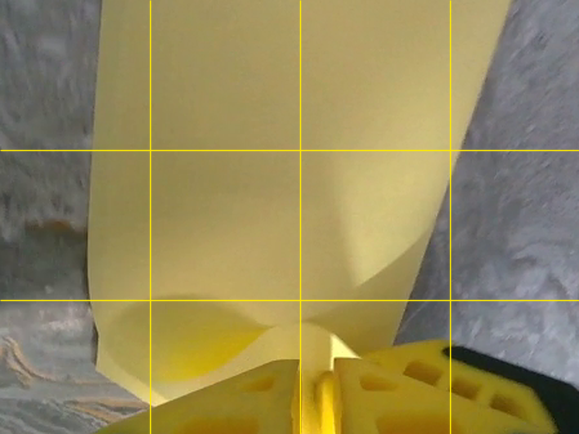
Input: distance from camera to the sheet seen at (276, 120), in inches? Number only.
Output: 4.5
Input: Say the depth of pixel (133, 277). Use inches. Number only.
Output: 4.3
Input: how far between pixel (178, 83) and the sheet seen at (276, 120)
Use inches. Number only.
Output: 1.0
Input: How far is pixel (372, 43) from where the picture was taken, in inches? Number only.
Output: 4.7
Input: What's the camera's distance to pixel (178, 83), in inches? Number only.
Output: 3.9
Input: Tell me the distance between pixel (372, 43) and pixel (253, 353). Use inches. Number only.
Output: 3.3
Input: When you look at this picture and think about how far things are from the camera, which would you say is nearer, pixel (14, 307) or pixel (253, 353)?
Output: pixel (14, 307)
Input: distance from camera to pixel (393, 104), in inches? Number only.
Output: 5.2
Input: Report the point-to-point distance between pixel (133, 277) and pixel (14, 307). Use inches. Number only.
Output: 0.9
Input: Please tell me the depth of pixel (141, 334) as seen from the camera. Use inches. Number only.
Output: 4.6
